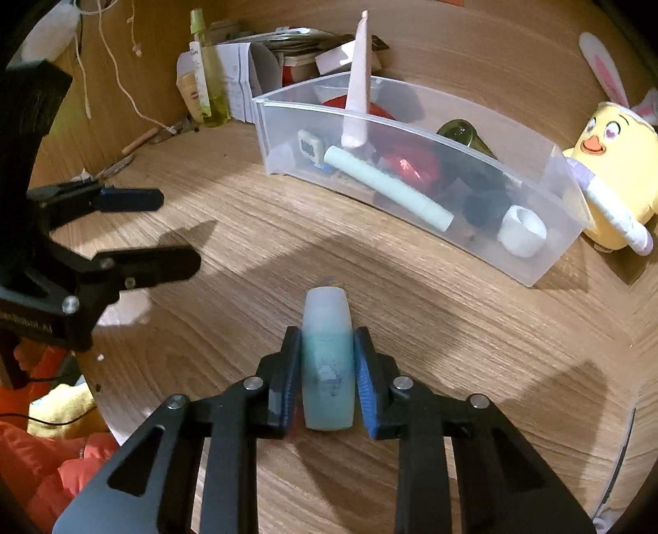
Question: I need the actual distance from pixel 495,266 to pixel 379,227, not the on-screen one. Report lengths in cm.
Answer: 9.3 cm

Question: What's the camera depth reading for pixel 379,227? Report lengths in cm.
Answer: 18.2 cm

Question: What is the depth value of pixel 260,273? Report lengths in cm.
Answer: 16.0 cm

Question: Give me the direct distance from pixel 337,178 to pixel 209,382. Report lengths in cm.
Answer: 16.9 cm

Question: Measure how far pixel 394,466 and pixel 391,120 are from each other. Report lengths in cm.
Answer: 18.6 cm

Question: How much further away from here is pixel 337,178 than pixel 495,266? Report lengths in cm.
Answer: 3.8 cm

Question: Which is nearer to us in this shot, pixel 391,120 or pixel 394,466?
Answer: pixel 394,466

